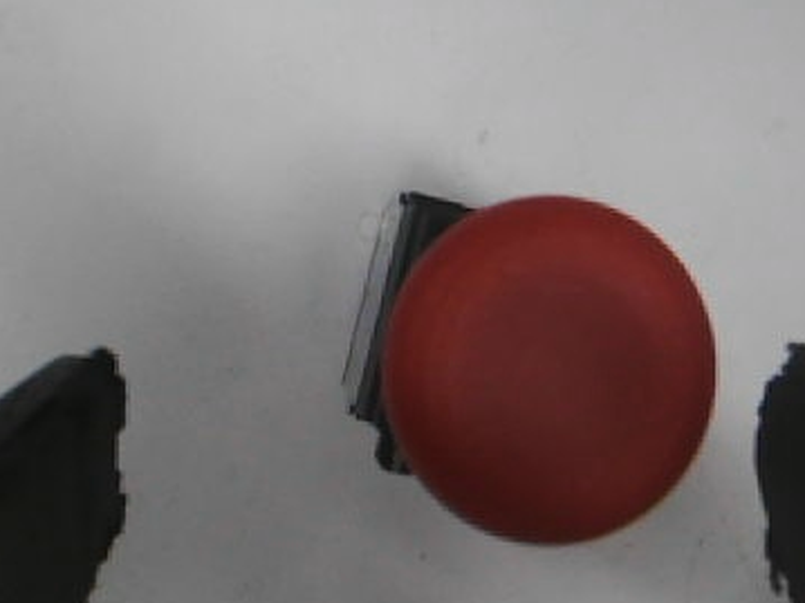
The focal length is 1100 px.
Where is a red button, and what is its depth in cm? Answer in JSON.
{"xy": [550, 366], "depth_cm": 12.4}
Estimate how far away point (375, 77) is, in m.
0.198
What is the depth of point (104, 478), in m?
0.113
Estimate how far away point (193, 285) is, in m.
0.191
